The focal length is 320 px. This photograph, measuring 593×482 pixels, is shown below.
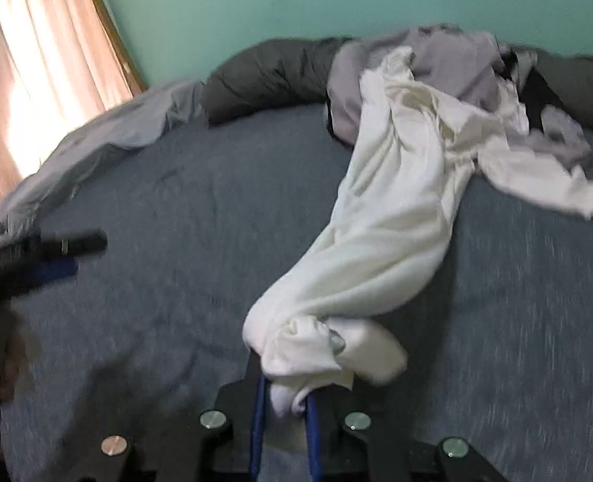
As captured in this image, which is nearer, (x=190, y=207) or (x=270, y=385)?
(x=270, y=385)

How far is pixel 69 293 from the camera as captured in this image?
0.409m

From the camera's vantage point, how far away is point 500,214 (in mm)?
325

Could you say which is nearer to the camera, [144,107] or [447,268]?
[447,268]

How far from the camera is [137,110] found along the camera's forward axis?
1.215m

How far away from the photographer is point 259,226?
426 millimetres

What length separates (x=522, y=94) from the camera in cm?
49.5

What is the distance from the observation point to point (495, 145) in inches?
16.53

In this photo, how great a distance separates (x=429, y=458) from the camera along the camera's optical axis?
6.1 cm

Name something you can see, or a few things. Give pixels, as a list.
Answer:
- white garment (389, 230)

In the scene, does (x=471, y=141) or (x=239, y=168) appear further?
(x=239, y=168)

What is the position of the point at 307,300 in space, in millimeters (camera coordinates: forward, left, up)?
(116, -4, -22)

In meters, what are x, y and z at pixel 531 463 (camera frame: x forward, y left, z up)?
(0.128, -0.157, -0.137)

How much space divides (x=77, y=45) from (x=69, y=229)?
4.610ft

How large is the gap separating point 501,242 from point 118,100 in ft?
6.282

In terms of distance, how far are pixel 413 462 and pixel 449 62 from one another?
0.627 meters

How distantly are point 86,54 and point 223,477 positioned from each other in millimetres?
2021

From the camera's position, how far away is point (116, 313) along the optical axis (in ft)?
1.149
